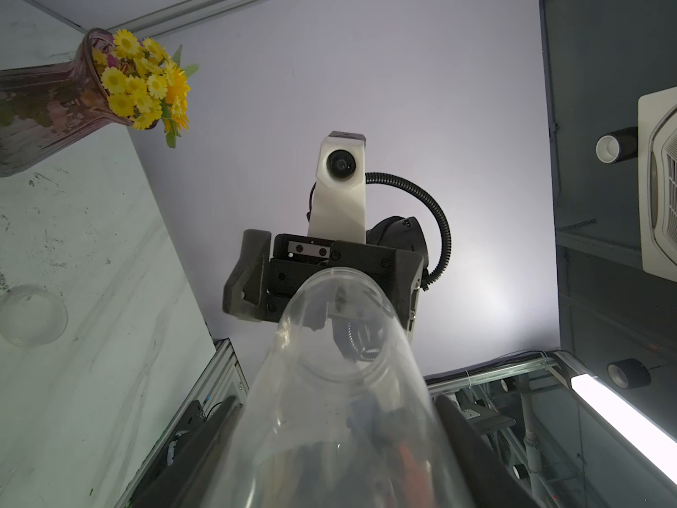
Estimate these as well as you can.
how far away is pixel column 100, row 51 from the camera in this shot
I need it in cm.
28.2 cm, roughly.
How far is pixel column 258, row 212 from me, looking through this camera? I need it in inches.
29.0 in, roughly.
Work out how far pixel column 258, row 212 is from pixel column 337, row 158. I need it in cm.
I get 56.4 cm.
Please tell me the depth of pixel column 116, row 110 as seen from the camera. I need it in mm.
293 mm from the camera.
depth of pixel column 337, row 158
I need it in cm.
21.1 cm or so.
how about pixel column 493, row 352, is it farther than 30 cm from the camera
Yes
